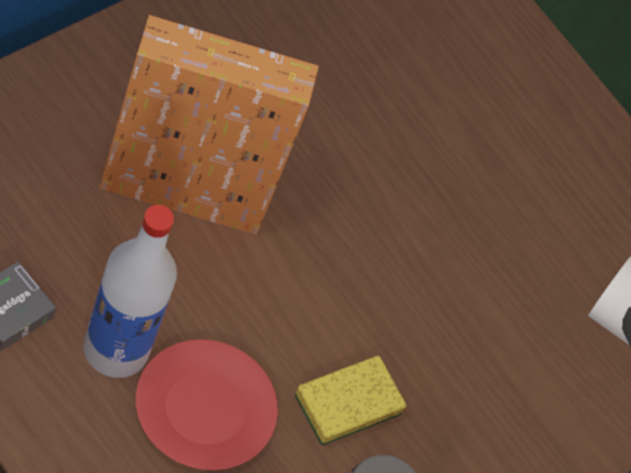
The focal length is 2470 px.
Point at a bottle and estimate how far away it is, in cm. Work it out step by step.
Location: (132, 299)
Opposite edges: (102, 280), (168, 301)
Apparent size = sqrt((168 - 102)**2 + (301 - 280)**2) = 69 px
Real size ~ 7.4 cm
Depth = focal length * real size / apparent size = 2470 * 7.4 / 69 = 264.9 cm
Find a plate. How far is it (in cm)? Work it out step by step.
Location: (206, 404)
Opposite edges: (136, 405), (276, 405)
Apparent size = 276 - 136 = 140 px
Real size ~ 16.1 cm
Depth = focal length * real size / apparent size = 2470 * 16.1 / 140 = 284.1 cm
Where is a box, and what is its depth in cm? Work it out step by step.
Location: (207, 124)
Opposite edges: (124, 101), (289, 151)
Apparent size = sqrt((289 - 124)**2 + (151 - 101)**2) = 172 px
Real size ~ 19.2 cm
Depth = focal length * real size / apparent size = 2470 * 19.2 / 172 = 275.7 cm
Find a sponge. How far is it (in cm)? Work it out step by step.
Location: (350, 400)
Opposite edges: (305, 417), (393, 383)
Apparent size = sqrt((393 - 305)**2 + (417 - 383)**2) = 94 px
Real size ~ 11.1 cm
Depth = focal length * real size / apparent size = 2470 * 11.1 / 94 = 291.7 cm
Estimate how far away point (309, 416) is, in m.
2.816
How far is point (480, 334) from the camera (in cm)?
293.1
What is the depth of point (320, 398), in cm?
281.5
